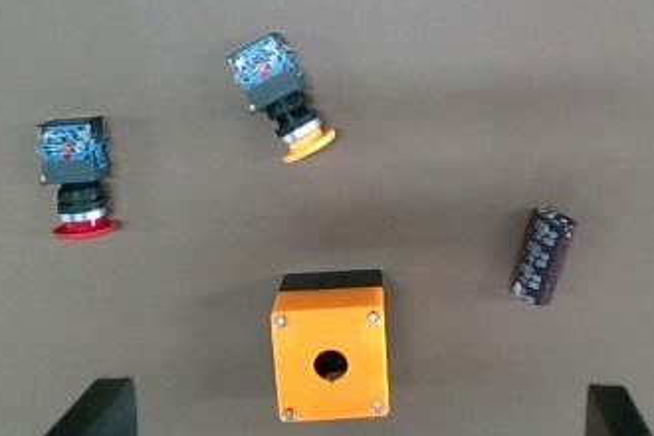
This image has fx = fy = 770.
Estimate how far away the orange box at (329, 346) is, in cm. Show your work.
True size: about 9.5 cm
Endpoints: (325, 274), (333, 418)
Size in the image = sqrt((333 - 325)^2 + (418 - 274)^2) = 144 px
Depth = focal length * true size / size in the image = 770 * 9.5 / 144 = 50.8 cm
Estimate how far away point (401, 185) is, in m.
0.534
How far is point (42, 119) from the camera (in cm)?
51.0
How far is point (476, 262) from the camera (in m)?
0.550
